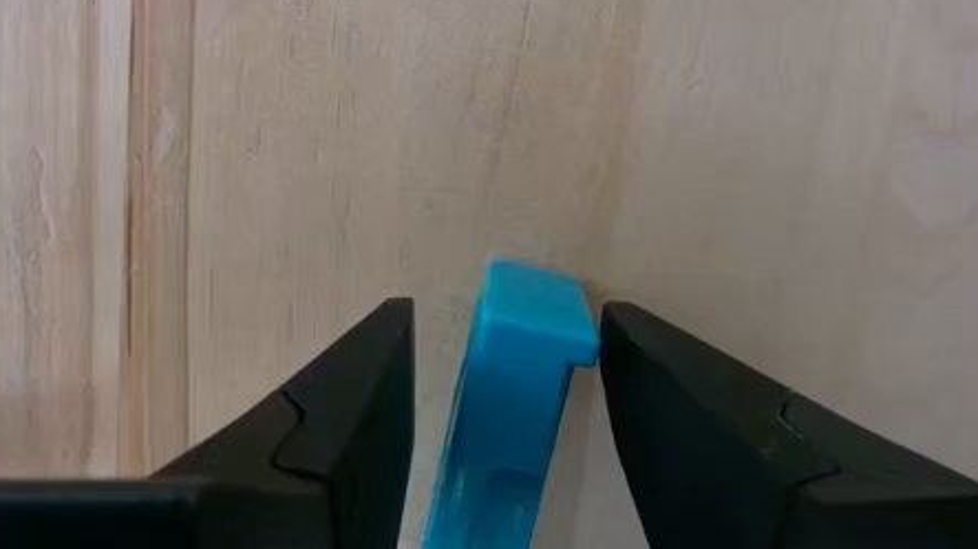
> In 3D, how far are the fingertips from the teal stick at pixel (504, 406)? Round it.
about 2 centimetres
